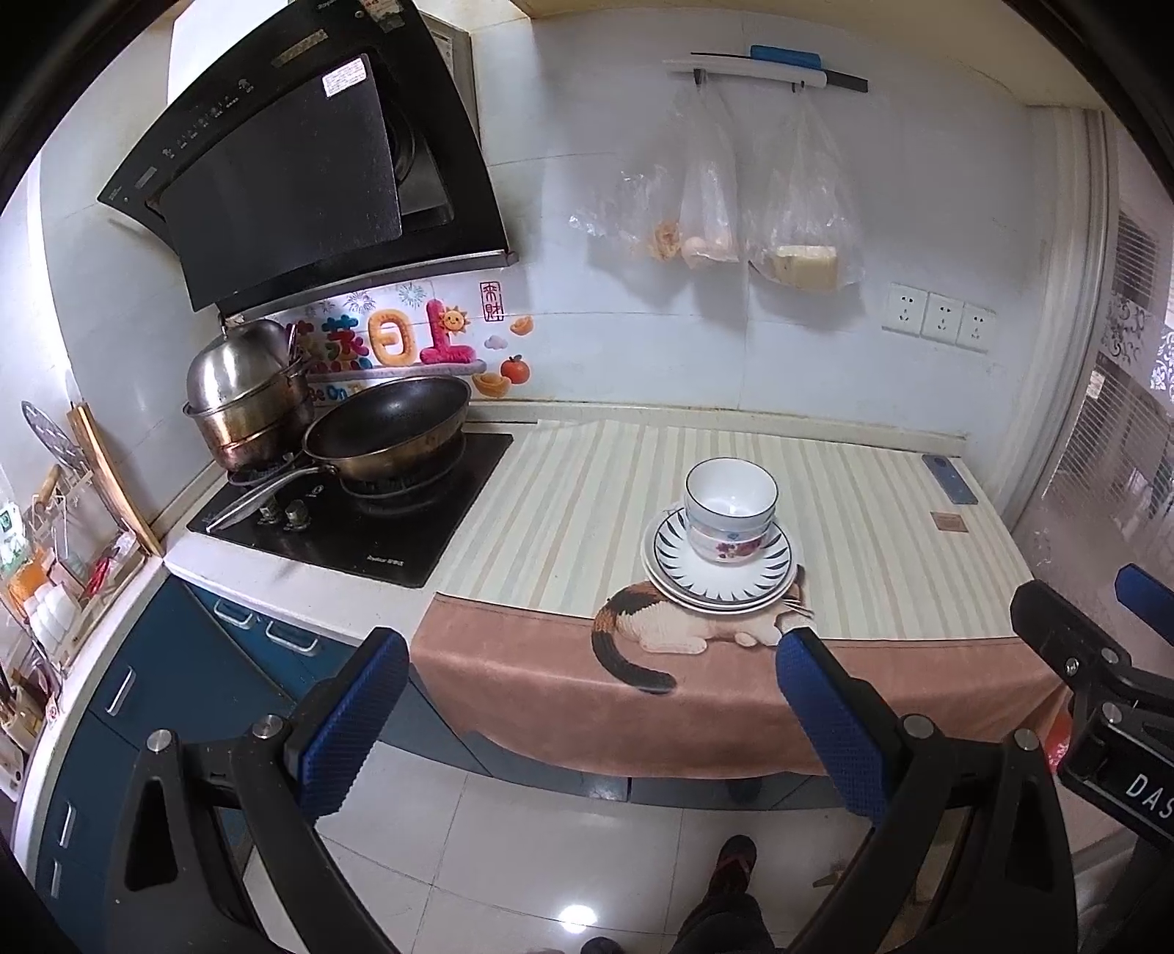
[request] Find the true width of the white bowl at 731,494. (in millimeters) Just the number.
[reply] 115
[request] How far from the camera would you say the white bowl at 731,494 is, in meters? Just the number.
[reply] 0.573
